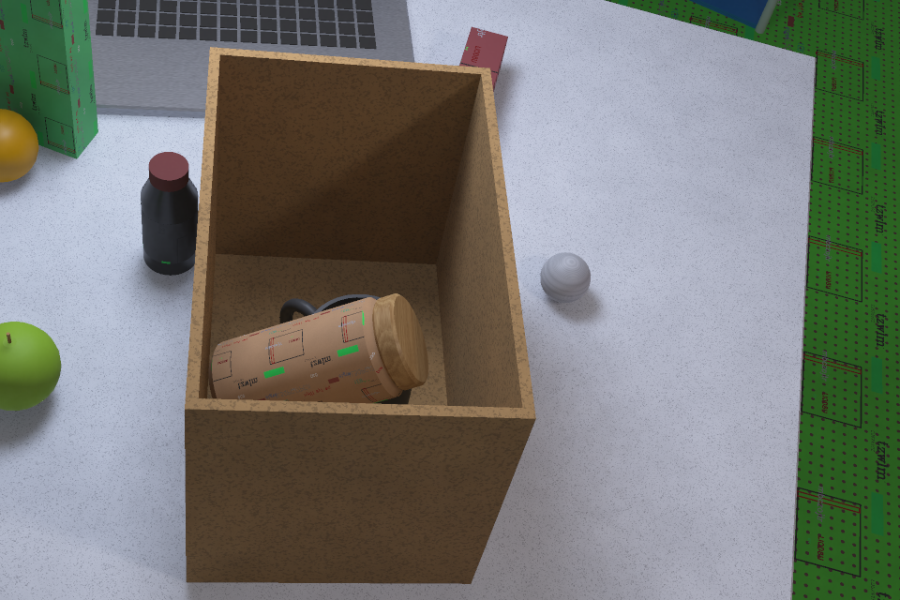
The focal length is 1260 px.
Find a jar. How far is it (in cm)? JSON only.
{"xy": [326, 356], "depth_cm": 80.0}
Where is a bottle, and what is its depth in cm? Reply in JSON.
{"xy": [169, 215], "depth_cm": 96.9}
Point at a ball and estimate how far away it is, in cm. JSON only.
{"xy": [565, 277], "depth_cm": 104.3}
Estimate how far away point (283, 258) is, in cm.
105.2
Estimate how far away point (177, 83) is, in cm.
114.6
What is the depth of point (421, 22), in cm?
127.3
